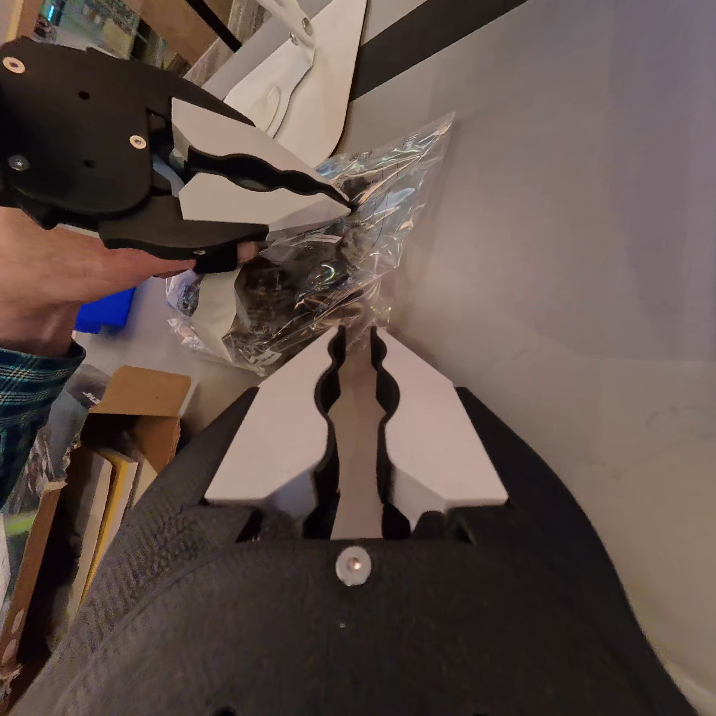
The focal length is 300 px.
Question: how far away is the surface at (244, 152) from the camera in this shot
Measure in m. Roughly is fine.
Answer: 0.16

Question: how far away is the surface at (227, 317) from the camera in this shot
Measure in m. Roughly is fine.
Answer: 0.19

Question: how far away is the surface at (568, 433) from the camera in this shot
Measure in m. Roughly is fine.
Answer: 0.11

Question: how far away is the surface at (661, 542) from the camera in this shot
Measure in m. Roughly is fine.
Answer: 0.09

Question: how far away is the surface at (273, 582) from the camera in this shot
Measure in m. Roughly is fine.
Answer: 0.05

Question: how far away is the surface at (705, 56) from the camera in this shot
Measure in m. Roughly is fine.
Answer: 0.11

